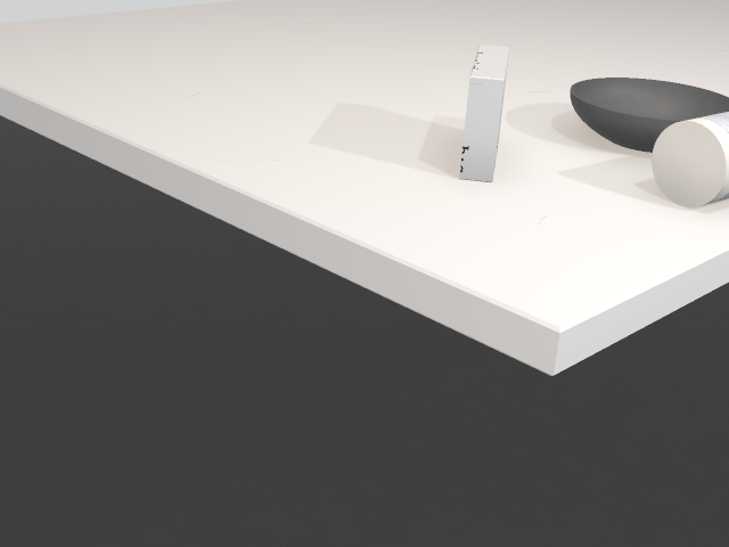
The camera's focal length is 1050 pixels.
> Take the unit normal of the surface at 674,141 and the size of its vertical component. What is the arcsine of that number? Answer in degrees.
0 degrees
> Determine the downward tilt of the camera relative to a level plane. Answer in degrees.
24 degrees
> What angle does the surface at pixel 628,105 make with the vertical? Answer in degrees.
48 degrees
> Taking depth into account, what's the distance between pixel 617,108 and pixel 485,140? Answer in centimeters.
24 centimeters
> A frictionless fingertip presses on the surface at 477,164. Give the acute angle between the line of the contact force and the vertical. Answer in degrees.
90 degrees
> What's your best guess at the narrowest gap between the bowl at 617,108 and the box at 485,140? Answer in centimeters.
6 centimeters
